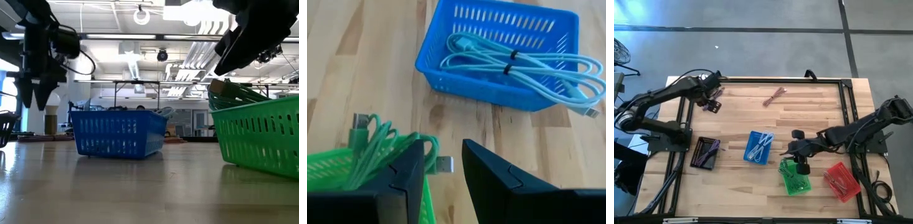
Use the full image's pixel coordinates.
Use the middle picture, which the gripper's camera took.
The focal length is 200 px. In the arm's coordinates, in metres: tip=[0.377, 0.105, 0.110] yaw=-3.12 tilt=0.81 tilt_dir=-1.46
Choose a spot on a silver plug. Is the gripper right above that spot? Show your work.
Silver plug: at (445, 163)
Spot straight below the gripper: (447, 163)
Offset right in the image ≈ -0.002 m
Offset up in the image ≈ 0.001 m
Image right, in the arm's axes = (cos(yaw), sin(yaw)) = (cos(-3.12), sin(-3.12)) = (-1.000, -0.022)
Image up, in the arm's axes = (-sin(yaw), cos(yaw)) = (0.022, -1.000)
Move = offset right × image right + offset up × image up = -0.002 × (-1.000, -0.022) + 0.001 × (0.022, -1.000) = (0.002, -0.001) m
Goal = tip + move = (0.377, 0.105) + (0.002, -0.001) = (0.379, 0.104) m
Length of the move = √(0.002² + (-0.001)²) = 0.002 m
Lined up (within 0.02 m)? 0.002 < 0.02, so yes
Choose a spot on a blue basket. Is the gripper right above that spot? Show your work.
Blue basket: at (498, 49)
Spot straight below the gripper: (447, 163)
Offset right in the image ≈ 0.065 m
Offset up in the image ≈ 0.142 m
Image right, in the arm's axes = (cos(yaw), sin(yaw)) = (cos(-3.12), sin(-3.12)) = (-1.000, -0.022)
Image up, in the arm's axes = (-sin(yaw), cos(yaw)) = (0.022, -1.000)
Move = offset right × image right + offset up × image up = 0.065 × (-1.000, -0.022) + 0.142 × (0.022, -1.000) = (-0.062, -0.143) m
Goal = tip + move = (0.377, 0.105) + (-0.062, -0.143) = (0.315, -0.038) m
Length of the move = √((-0.062)² + (-0.143)²) = 0.156 m
Lined up (within 0.02 m)? 0.156 ≥ 0.02, so no
